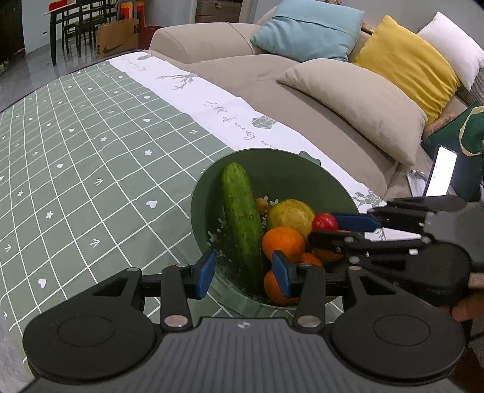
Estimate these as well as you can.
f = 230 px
Question: Does a leftward nudge carry the small red fruit at (325, 221) away from the centre or toward the centre of the image?
Answer: toward the centre

Question: Suppose the cucumber is dragged straight away from the small red fruit at (325, 221). Which way does it move in the camera's view, left or right?
Answer: left

